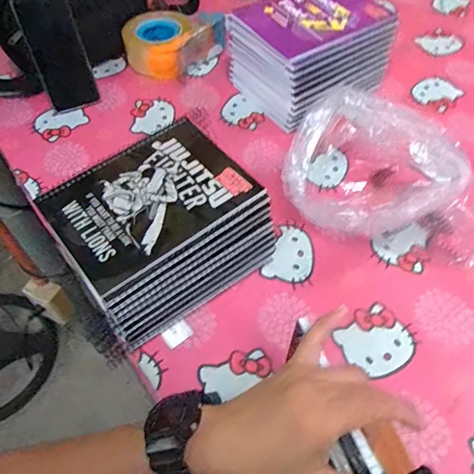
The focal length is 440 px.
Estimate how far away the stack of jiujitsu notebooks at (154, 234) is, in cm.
49.1
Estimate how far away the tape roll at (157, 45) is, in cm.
73.9
